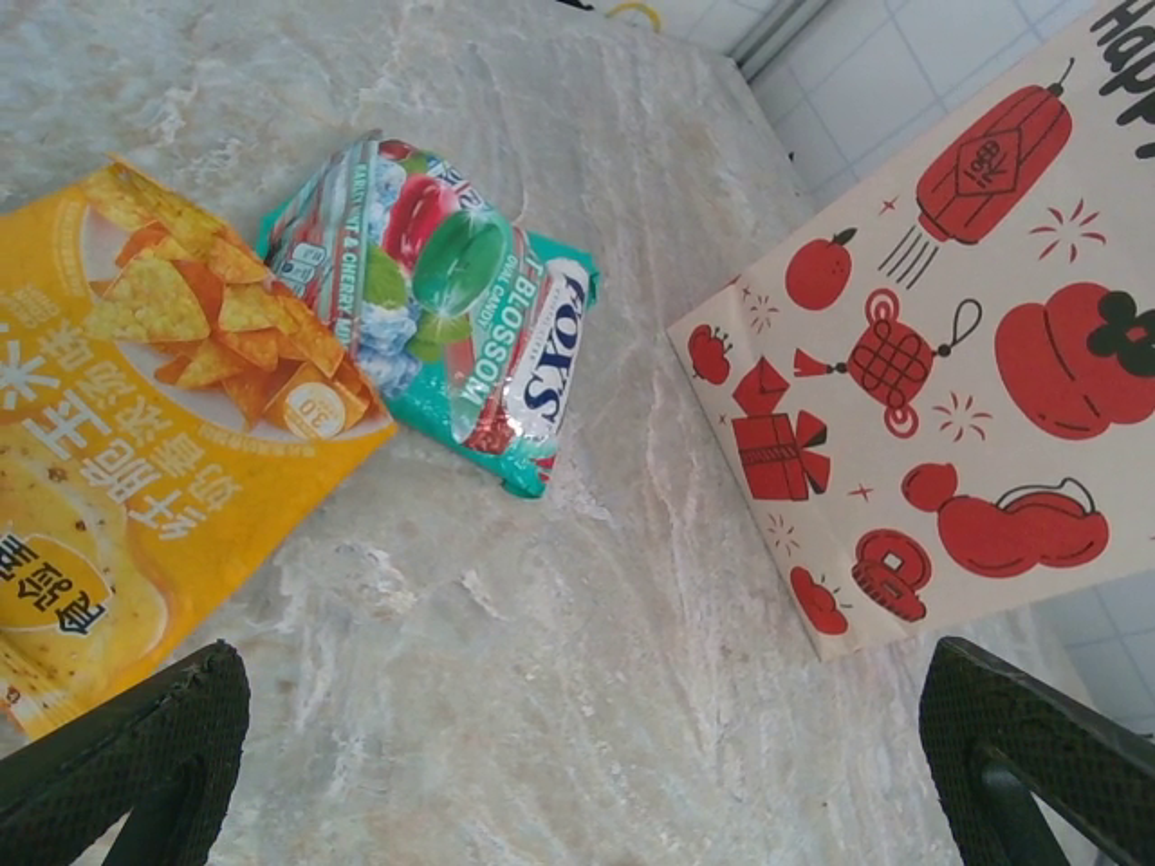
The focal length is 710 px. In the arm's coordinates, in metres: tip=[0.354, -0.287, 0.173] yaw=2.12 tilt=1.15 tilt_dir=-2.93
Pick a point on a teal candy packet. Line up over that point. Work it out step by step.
Teal candy packet: at (450, 307)
Spot straight below the gripper: (254, 783)
Gap right in the image ≈ 0.028 m
Gap up in the image ≈ 0.174 m
Image right, in the arm's axes = (cos(yaw), sin(yaw)) = (cos(2.12), sin(2.12)) = (-0.522, 0.853)
Image up, in the arm's axes = (-sin(yaw), cos(yaw)) = (-0.853, -0.522)
Move = gap right × image right + gap up × image up = 0.028 × (-0.522, 0.853) + 0.174 × (-0.853, -0.522) = (-0.163, -0.067) m
New position = tip + move = (0.354, -0.287) + (-0.163, -0.067) = (0.191, -0.354) m
Distance to move = √((-0.163)² + (-0.067)²) = 0.176 m
Lined up before moving (within 0.02 m)? 0.176 ≥ 0.02, so no
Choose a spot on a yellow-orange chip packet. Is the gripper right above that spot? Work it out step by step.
Yellow-orange chip packet: at (127, 450)
Spot straight below the gripper: (254, 783)
Gap right in the image ≈ -0.061 m
Gap up in the image ≈ 0.084 m
Image right, in the arm's axes = (cos(yaw), sin(yaw)) = (cos(2.12), sin(2.12)) = (-0.522, 0.853)
Image up, in the arm's axes = (-sin(yaw), cos(yaw)) = (-0.853, -0.522)
Move = gap right × image right + gap up × image up = -0.061 × (-0.522, 0.853) + 0.084 × (-0.853, -0.522) = (-0.040, -0.096) m
New position = tip + move = (0.354, -0.287) + (-0.040, -0.096) = (0.314, -0.383) m
Distance to move = √((-0.040)² + (-0.096)²) = 0.104 m
Lined up (within 0.02 m)? 0.104 ≥ 0.02, so no
